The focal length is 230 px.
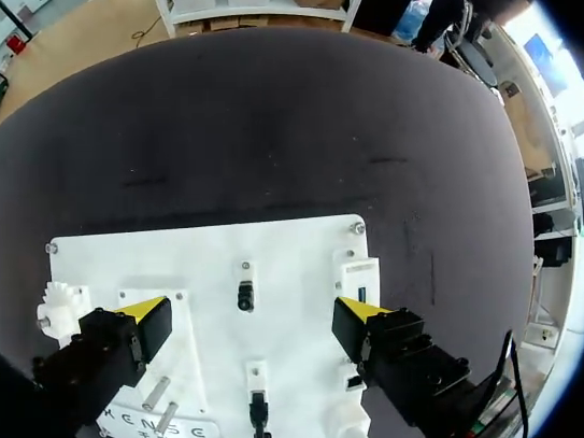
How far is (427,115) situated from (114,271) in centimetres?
35.4

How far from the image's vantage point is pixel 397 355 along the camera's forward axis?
0.06 metres

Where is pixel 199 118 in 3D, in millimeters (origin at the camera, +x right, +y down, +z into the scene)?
(-77, -87, 171)

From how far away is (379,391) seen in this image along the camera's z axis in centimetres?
17.1

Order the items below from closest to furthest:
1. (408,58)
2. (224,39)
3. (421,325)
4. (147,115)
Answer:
(421,325) → (147,115) → (224,39) → (408,58)

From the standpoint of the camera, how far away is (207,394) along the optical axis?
13.9 cm

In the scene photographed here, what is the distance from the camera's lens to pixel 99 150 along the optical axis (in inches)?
5.96

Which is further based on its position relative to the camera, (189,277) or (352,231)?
(352,231)

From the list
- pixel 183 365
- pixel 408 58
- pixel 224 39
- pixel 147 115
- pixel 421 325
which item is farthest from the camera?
pixel 408 58

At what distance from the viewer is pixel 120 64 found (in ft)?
0.53

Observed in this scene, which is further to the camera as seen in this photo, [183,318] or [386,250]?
[386,250]

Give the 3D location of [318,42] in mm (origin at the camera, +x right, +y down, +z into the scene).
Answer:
(39, -201, 202)

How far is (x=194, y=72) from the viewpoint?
17.5 centimetres

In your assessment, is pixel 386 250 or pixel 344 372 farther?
pixel 386 250

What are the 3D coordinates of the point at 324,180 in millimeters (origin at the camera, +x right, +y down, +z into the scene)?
(26, -31, 182)

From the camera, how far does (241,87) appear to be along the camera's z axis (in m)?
0.18

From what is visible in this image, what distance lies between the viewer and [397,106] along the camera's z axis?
0.21m

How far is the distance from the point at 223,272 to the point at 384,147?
17.8 cm

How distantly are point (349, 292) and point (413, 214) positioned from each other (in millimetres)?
104

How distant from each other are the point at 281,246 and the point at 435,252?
156mm

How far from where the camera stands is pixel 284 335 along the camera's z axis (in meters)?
0.16

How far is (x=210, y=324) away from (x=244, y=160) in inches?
5.08

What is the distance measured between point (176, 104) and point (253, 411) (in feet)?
0.85
